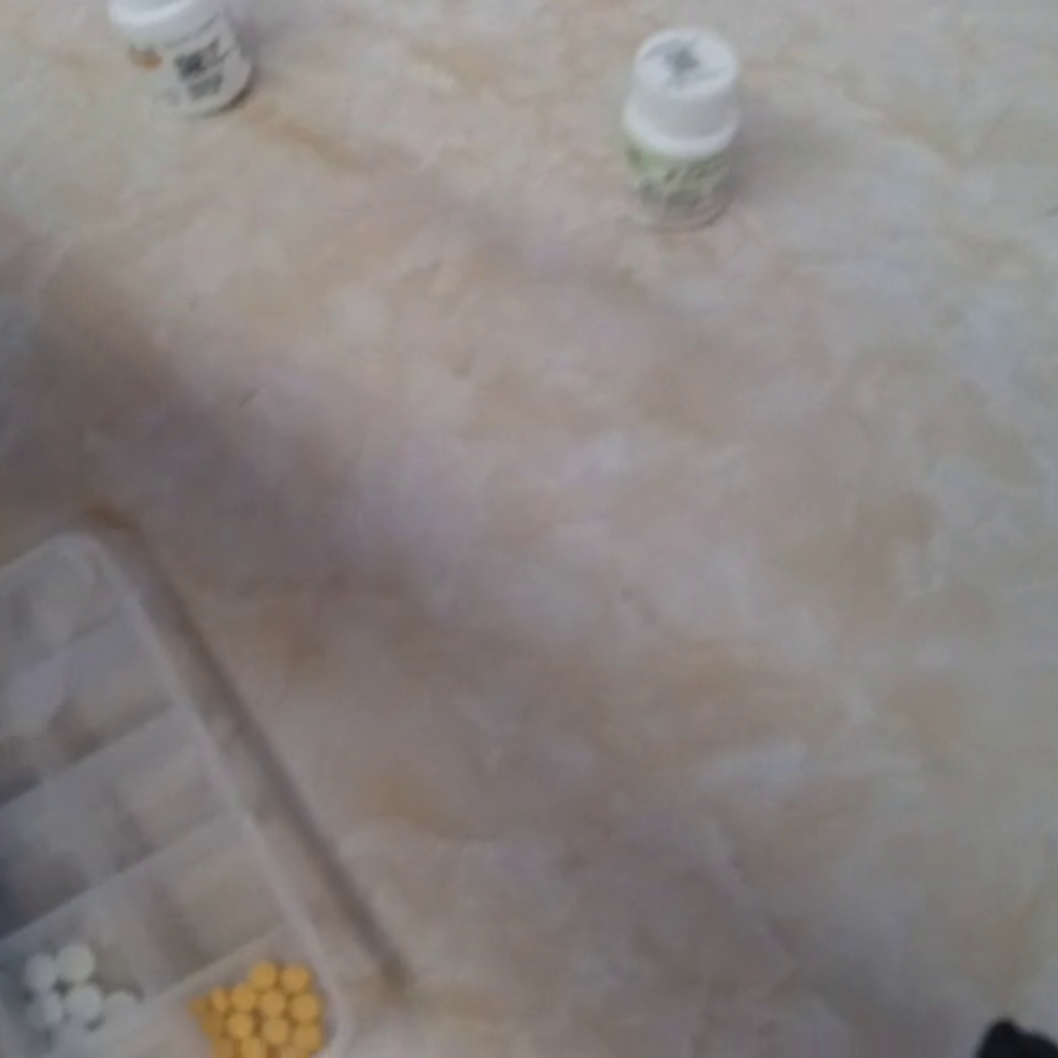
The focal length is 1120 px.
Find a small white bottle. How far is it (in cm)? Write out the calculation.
Location: (679, 111)
Edge pixels: (624, 128), (737, 128)
Apparent span = 737 − 624 = 113 px
Actual span ≈ 2.9 cm
Depth = focal length × actual span ÷ apparent span = 1120 × 2.9 ÷ 113 = 28.7 cm
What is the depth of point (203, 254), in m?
0.307
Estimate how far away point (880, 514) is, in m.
0.257
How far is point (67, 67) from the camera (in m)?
0.350
